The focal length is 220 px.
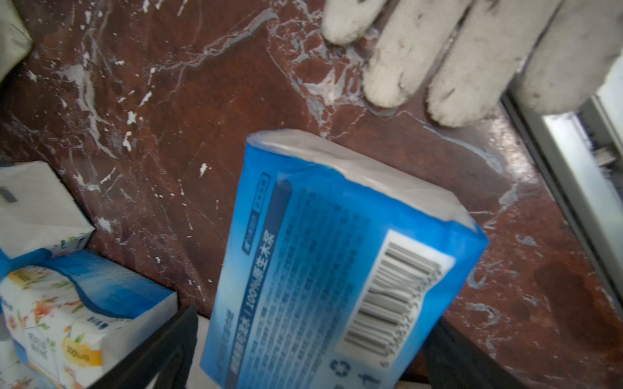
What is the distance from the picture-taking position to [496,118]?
108 mm

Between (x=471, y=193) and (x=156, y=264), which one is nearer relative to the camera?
(x=471, y=193)

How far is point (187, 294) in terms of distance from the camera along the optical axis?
216 millimetres

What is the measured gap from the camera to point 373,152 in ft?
0.427

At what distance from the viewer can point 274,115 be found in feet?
0.479

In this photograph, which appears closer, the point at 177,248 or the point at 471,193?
the point at 471,193

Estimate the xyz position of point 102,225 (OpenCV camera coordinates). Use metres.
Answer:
(-0.228, 0.033, 0.239)

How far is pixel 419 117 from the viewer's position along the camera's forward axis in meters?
0.119

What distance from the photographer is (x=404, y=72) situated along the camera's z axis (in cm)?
10.9

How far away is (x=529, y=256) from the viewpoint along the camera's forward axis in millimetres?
115

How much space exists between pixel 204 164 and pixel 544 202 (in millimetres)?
213

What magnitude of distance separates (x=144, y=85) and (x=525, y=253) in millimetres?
281

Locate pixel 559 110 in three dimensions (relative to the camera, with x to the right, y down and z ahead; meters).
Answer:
(0.109, -0.034, 0.095)

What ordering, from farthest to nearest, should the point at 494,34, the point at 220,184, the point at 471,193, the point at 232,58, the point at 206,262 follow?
the point at 206,262 → the point at 220,184 → the point at 232,58 → the point at 471,193 → the point at 494,34

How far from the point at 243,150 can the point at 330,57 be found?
82 mm

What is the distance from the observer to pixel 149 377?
0.222 ft

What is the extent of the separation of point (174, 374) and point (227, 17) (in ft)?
0.595
